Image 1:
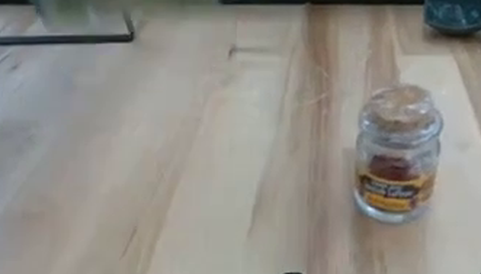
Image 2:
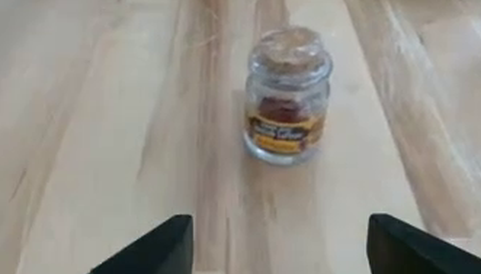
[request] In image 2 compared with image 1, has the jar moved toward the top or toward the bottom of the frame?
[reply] Toward the top.
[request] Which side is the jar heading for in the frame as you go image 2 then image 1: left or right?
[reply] Right.
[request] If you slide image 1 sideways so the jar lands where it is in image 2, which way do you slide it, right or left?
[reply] Left.
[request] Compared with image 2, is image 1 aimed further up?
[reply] Yes.
